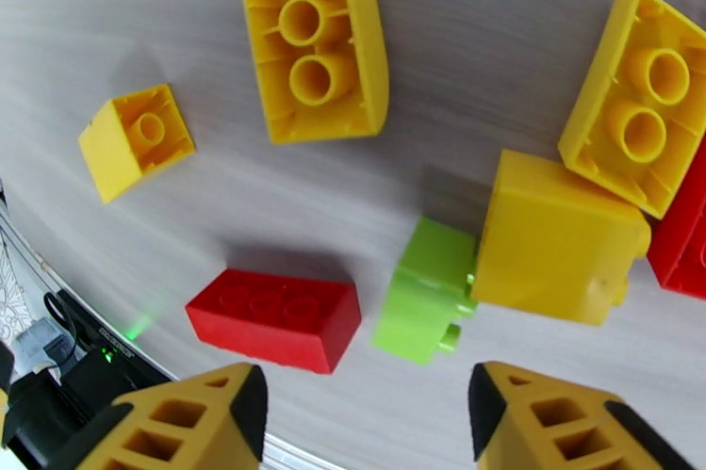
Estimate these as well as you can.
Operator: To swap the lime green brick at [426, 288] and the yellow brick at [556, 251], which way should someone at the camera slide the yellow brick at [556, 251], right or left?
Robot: Left.
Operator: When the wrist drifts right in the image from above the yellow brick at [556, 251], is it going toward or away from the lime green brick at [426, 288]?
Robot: Away from.
